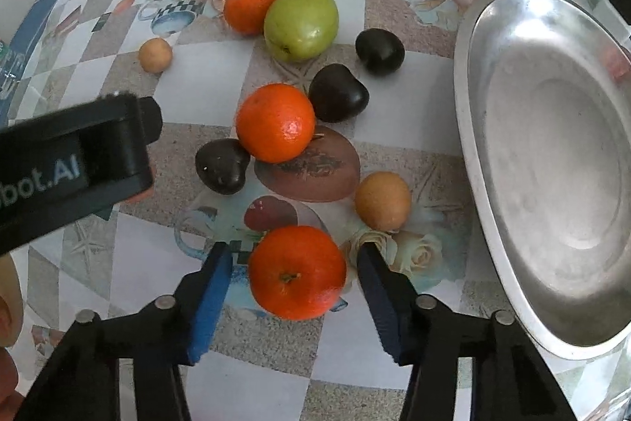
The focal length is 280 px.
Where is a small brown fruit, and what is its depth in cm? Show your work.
Position in the image: (383, 201)
Edge pixels: (377, 230), (389, 171)
Size in the image = √((389 - 377)² + (230 - 171)²) = 60 px
Physical size ≈ 2.5 cm
Depth = focal length · physical size / size in the image = 280 · 2.5 / 60 = 11.7 cm
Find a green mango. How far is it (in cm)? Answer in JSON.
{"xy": [301, 23], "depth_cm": 12.3}
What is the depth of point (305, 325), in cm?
12.2
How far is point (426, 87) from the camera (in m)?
0.136
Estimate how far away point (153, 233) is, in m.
0.145
